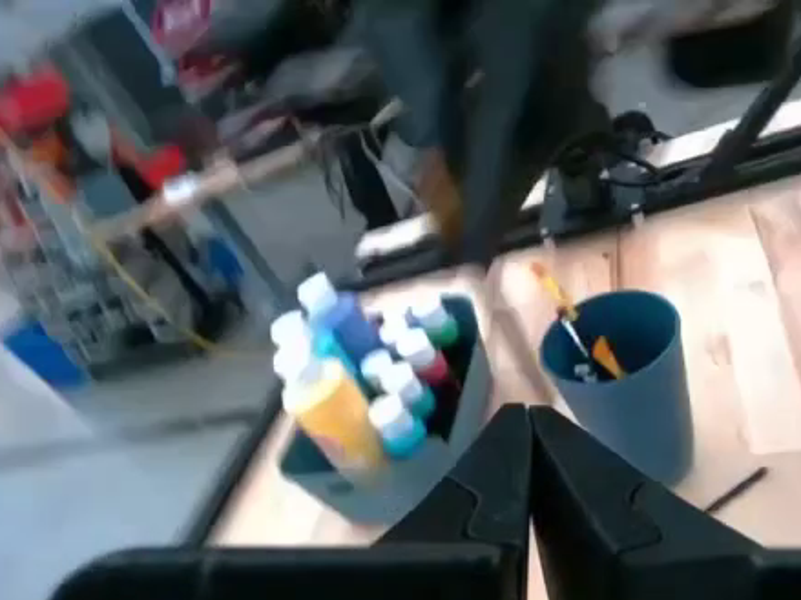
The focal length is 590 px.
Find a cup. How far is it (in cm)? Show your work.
Position in the image: (623, 387)
Endpoints: (563, 397), (684, 382)
Apparent span = √((684 - 563)² + (397 - 382)²) = 122 px
Real span ≈ 7.3 cm
Distance from the camera = focal length × real span / apparent span = 590 × 7.3 / 122 = 35.3 cm
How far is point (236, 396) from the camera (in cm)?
259.0
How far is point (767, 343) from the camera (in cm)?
46.9
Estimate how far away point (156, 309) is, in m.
2.825
